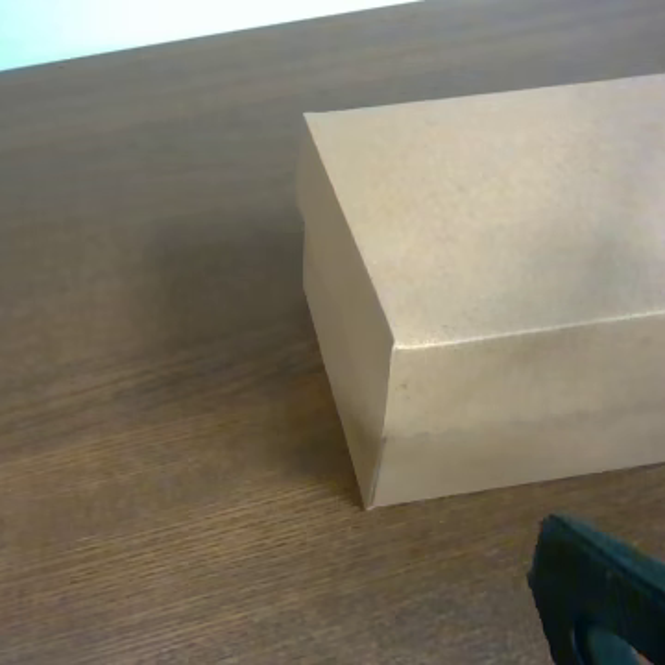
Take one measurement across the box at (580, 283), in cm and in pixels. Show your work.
Actual size ≈ 15.7 cm
Endpoints: (558, 87), (601, 469)
Size in pixels = √((601 − 558)² + (469 − 87)²) = 384 px
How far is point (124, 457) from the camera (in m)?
0.261
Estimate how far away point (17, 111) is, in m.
0.483
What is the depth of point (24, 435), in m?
0.271
